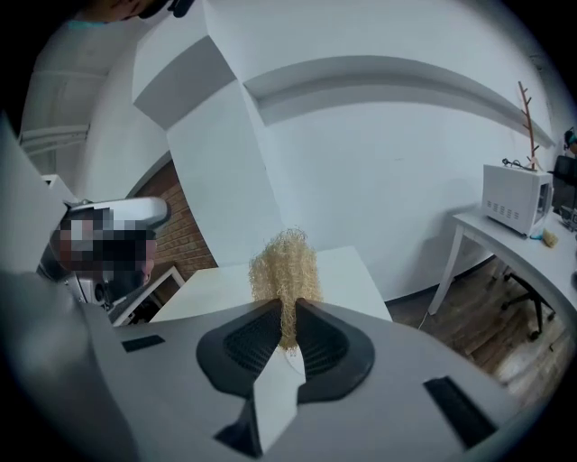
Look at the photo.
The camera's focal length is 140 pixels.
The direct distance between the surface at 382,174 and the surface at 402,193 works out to 144 mm.
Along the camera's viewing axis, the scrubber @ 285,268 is 106 mm out.
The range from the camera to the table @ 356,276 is 340 mm.
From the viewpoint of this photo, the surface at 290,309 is 101 mm away.
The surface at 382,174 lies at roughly 515 mm from the camera.
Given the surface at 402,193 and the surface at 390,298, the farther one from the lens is the surface at 390,298.
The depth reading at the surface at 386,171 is 508 mm.
